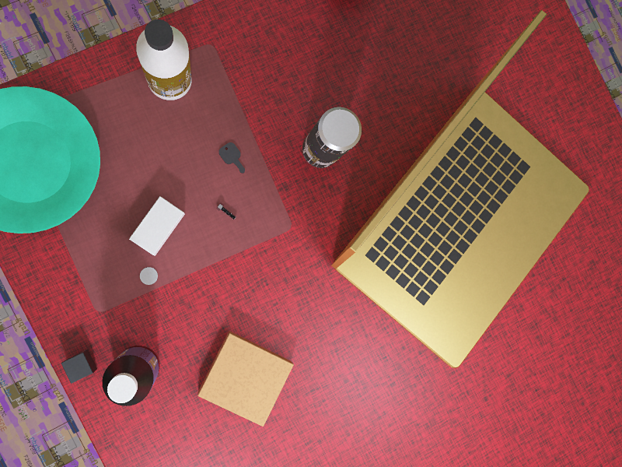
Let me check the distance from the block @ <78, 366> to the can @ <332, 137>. Roughly 16.7 inches.
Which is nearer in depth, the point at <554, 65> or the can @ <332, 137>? The can @ <332, 137>.
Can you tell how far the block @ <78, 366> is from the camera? Roughly 28.6 inches.
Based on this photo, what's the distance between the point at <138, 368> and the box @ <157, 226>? Roughly 7.3 inches.
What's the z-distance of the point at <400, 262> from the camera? Roughly 32.2 inches.
